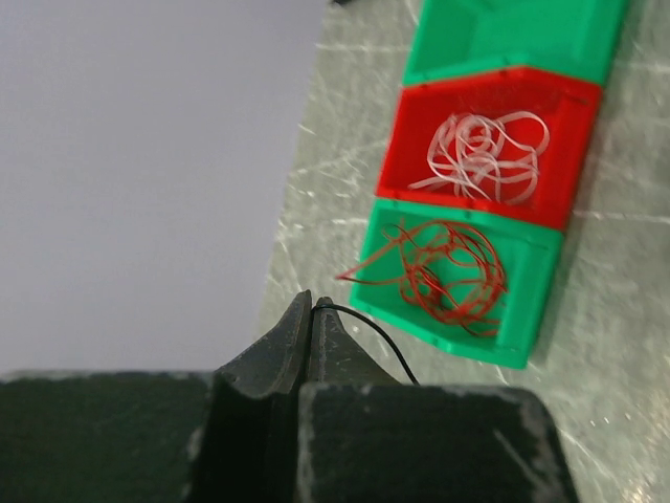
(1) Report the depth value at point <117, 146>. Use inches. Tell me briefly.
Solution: The depth at point <117, 146> is 23.5 inches.
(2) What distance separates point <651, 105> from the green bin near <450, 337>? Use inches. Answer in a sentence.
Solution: The distance from point <651, 105> to the green bin near <450, 337> is 9.7 inches.
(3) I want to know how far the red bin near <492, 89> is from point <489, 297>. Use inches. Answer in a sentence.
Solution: distance from the red bin near <492, 89> to point <489, 297> is roughly 7.5 inches
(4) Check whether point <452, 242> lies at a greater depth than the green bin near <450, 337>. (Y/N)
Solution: Y
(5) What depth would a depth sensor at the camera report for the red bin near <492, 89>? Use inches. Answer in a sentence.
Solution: The red bin near <492, 89> is at a depth of 14.4 inches.
